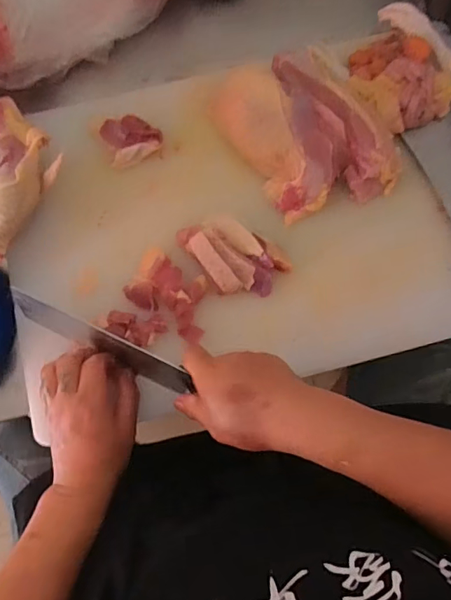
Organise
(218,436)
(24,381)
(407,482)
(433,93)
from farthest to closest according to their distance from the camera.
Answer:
1. (433,93)
2. (24,381)
3. (218,436)
4. (407,482)

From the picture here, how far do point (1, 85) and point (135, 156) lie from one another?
0.645 feet

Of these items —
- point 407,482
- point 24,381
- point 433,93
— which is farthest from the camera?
point 433,93

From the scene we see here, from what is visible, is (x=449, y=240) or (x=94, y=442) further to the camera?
(x=449, y=240)

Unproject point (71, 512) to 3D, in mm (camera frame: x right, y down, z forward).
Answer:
(-132, 182, 403)

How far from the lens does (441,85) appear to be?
1.877 feet

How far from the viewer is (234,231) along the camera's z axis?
0.54m

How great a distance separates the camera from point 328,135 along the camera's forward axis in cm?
53.2

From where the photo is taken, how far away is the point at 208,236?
0.53m

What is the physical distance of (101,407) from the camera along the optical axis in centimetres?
44.2

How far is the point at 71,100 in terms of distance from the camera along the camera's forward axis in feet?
2.08

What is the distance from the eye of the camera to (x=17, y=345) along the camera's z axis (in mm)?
520

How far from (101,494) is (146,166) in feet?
1.20

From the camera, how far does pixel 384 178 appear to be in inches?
21.34

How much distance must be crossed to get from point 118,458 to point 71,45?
0.51 m

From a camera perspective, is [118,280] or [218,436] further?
[118,280]

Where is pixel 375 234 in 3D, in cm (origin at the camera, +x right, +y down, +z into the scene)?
(17.9, -7.8, 56.2)

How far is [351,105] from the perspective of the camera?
1.724 ft

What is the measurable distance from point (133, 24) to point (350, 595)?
0.66 meters

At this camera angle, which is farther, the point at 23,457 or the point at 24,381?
the point at 23,457

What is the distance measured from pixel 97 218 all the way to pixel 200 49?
0.995 feet

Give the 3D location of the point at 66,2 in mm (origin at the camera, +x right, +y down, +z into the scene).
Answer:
(-200, -375, 594)

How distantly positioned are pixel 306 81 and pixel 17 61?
0.34m
